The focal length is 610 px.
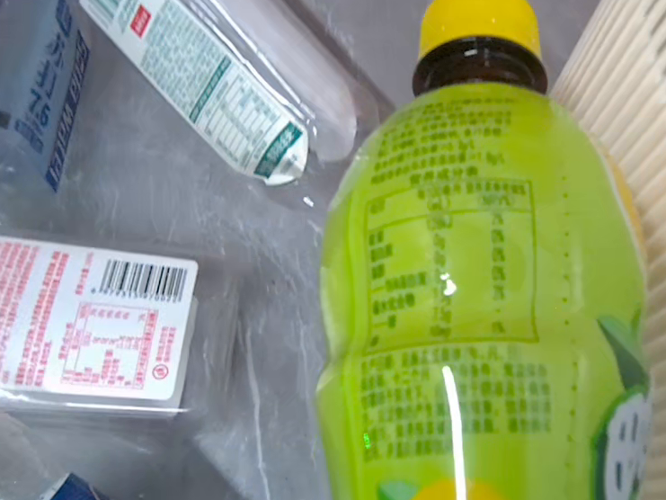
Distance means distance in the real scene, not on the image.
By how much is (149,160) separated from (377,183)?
0.248 meters

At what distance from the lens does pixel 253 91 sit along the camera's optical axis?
27.3 centimetres

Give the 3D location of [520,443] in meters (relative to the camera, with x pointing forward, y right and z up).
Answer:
(0.075, 0.024, -0.024)

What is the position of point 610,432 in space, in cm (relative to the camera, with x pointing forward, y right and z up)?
(7.8, 3.9, -2.4)

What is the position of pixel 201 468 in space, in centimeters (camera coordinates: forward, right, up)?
(27.7, -5.1, -8.6)

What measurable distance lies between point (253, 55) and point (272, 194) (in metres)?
0.065

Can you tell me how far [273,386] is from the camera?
0.292 m

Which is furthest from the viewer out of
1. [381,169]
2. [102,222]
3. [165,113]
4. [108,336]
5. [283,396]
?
[165,113]

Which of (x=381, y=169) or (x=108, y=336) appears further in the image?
(x=108, y=336)

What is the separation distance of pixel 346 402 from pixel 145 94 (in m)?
0.286

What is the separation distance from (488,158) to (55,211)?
0.259 m

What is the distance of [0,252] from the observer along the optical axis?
10.08 inches

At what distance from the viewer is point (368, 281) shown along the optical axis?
9.5 centimetres

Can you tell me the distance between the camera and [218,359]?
0.295 m

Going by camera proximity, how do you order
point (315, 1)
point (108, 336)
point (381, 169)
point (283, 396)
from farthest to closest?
point (315, 1) > point (283, 396) > point (108, 336) > point (381, 169)

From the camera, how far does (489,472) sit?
0.075m

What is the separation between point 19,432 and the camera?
0.221m

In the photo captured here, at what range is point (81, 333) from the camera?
247mm

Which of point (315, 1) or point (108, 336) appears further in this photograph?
point (315, 1)

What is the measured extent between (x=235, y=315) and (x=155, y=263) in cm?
5.4

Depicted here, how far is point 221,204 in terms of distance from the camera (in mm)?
325
